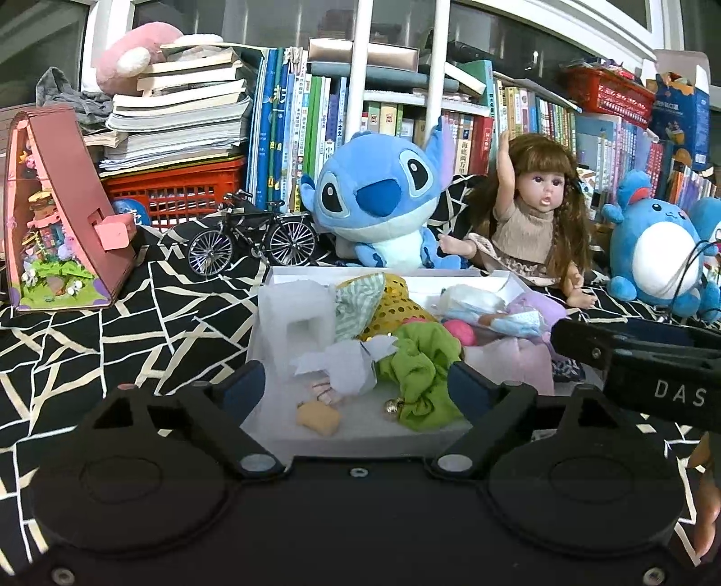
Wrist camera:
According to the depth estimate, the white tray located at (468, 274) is thirty-nine centimetres from the camera.
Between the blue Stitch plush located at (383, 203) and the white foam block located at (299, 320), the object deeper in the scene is the blue Stitch plush.
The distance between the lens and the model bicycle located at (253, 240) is forty-two centimetres.
